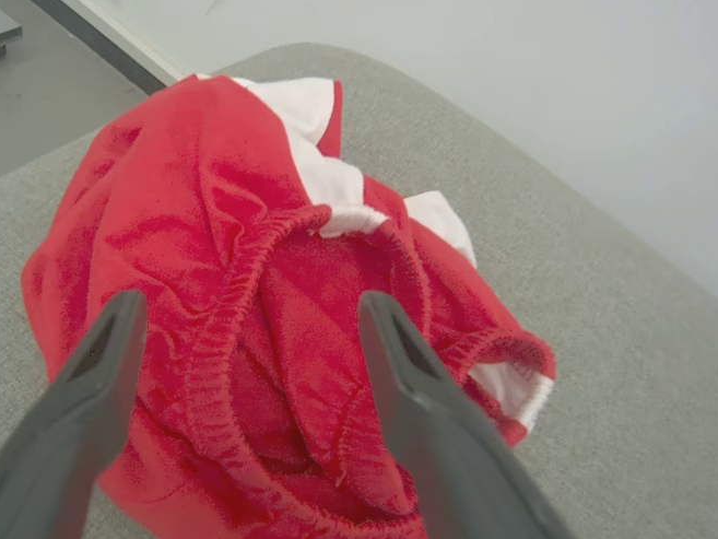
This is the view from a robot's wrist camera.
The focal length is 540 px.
1. If you stretched a string from point (316,324) straight to the garment @ (190,202), how long would it be? Tell me briefly.
Close to 4.8 cm.
2. Point (254,375) to point (460,49), how far? Tell me briefly.
About 43.6 cm apart.
3. Depth reading at the garment @ (190,202)? Answer in a sentence.
Its depth is about 14.0 cm.
4. What distance is point (460,49) from the camera at? Tell me briefly.
50.1 cm or so.
5. Tell me: point (577,482) or point (254,375), which is nearer the camera? Tell me briefly.
Point (254,375), I think.
6. What depth does the camera see point (89,399) at? Answer in a sentence.
The depth is 7.2 cm.
7. At what distance from the camera does point (706,6) appear? Answer in a sentence.
Its depth is about 42.3 cm.
